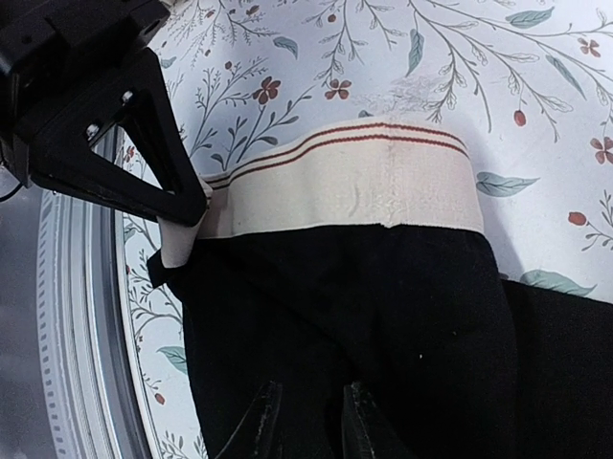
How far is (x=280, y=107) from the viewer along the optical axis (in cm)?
17.2

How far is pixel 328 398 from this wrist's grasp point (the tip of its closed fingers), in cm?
2.5

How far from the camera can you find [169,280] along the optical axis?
0.150m

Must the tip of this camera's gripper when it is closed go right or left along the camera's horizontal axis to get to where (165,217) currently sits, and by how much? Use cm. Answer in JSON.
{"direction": "left", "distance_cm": 6.3}

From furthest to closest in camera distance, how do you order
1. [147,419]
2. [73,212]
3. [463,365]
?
1. [73,212]
2. [147,419]
3. [463,365]

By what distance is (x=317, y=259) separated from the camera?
11.6 cm

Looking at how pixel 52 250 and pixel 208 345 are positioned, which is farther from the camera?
pixel 52 250

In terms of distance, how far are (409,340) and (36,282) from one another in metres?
0.358

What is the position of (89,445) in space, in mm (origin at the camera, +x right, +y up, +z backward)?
(-168, -168, -173)

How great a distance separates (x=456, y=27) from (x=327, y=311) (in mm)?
157

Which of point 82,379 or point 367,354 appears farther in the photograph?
point 82,379

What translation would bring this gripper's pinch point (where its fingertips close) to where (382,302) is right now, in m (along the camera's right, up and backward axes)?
(0.022, 0.029, -0.005)

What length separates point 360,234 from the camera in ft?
0.323

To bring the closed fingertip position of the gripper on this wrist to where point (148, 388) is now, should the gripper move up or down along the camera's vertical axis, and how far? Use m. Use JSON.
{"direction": "down", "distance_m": 0.044}

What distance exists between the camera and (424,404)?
8.9cm

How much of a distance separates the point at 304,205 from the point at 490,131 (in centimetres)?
8.7

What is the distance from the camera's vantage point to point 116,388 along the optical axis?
18.5cm

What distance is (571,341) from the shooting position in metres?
0.086

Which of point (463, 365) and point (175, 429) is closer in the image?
point (463, 365)

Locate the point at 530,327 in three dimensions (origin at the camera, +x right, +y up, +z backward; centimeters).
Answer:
(7.9, -3.6, -9.4)

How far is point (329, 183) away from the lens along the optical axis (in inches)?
4.04

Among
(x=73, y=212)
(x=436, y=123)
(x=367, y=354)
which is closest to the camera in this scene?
(x=367, y=354)

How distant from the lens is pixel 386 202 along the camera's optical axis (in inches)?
3.68

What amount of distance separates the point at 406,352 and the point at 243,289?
7.8 centimetres

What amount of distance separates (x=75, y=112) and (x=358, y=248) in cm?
10.9

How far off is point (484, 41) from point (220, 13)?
0.706ft

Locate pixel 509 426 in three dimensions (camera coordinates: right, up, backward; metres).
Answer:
(0.065, -0.064, -0.078)
